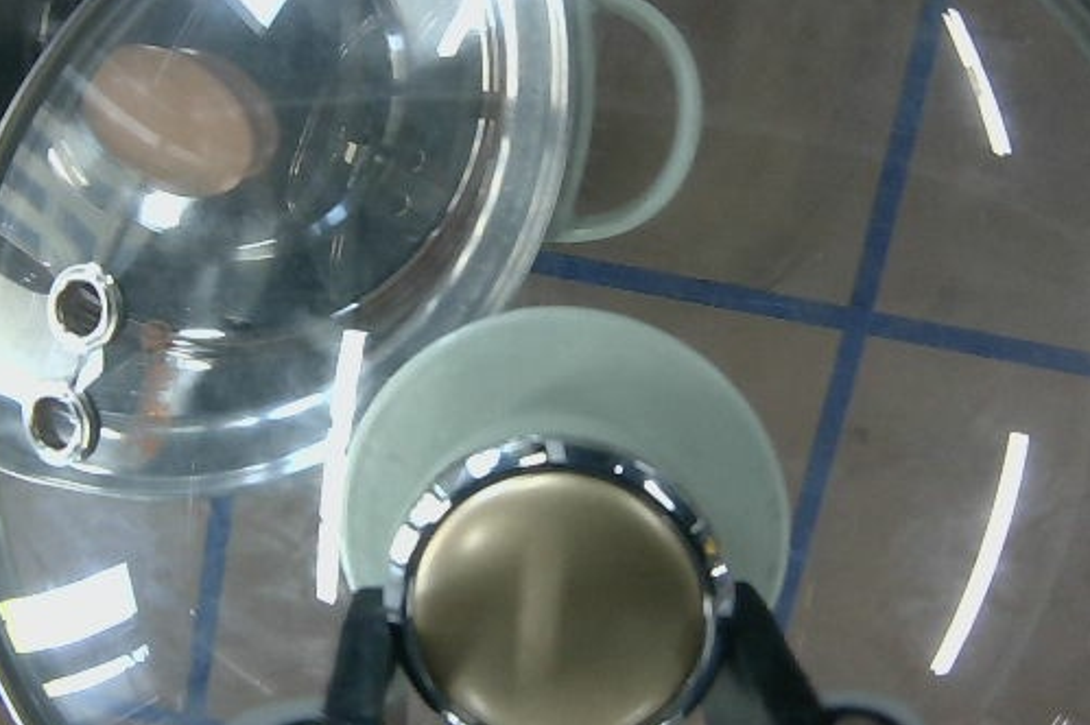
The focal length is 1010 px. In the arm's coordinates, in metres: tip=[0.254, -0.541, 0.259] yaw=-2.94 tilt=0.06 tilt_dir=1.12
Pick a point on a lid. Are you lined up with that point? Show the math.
Lid: pixel (894, 250)
Spot straight below the gripper: (551, 643)
Error right in the picture ≈ 0.147 m
Error up in the picture ≈ 0.030 m
Picture right, in the arm's axes = (cos(yaw), sin(yaw)) = (cos(-2.94), sin(-2.94)) = (-0.980, -0.200)
Picture up, in the arm's axes = (-sin(yaw), cos(yaw)) = (0.200, -0.980)
Move = error right · picture right + error up · picture up = 0.147 · (-0.980, -0.200) + 0.030 · (0.200, -0.980) = (-0.138, -0.059) m
New position = tip + move = (0.254, -0.541) + (-0.138, -0.059) = (0.116, -0.600) m
Length of the move = √((-0.138)² + (-0.059)²) = 0.150 m
Lined up (within 0.02 m)? 0.150 ≥ 0.02, so no
